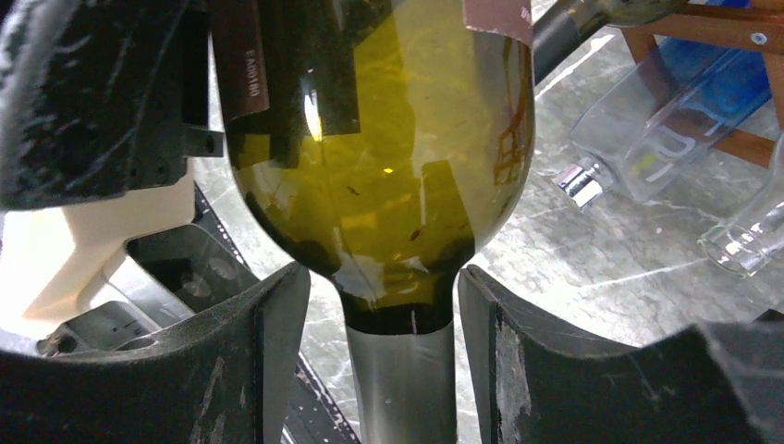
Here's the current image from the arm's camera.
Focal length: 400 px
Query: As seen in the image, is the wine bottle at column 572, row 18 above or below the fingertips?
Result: above
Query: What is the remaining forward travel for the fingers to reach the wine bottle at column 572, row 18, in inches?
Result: 5.9 inches
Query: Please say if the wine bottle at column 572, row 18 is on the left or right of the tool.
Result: right
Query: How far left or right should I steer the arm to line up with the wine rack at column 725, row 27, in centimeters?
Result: 18.5 centimeters right
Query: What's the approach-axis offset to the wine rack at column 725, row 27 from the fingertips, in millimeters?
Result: 141 millimeters
